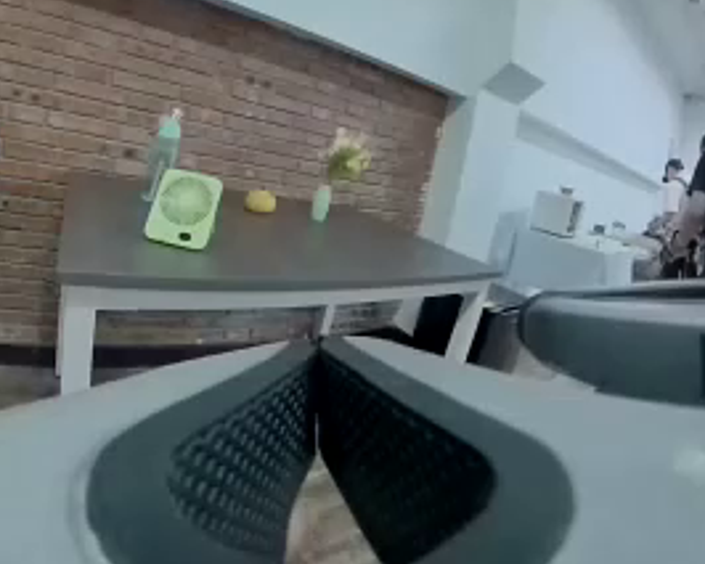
Prompt: the depth at the spot at (478, 157)? I need it in meters. A rough figure will do. Digits only.
Response: 2.0

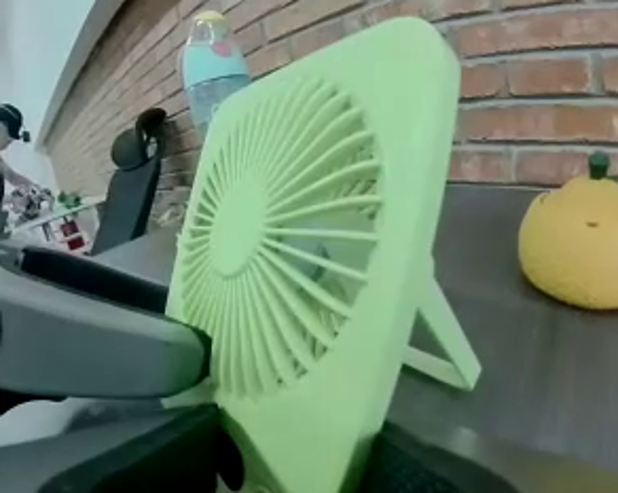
Prompt: the depth at the spot at (66, 221)? I need it in meters. A rough figure will do. Digits only.
Response: 1.5

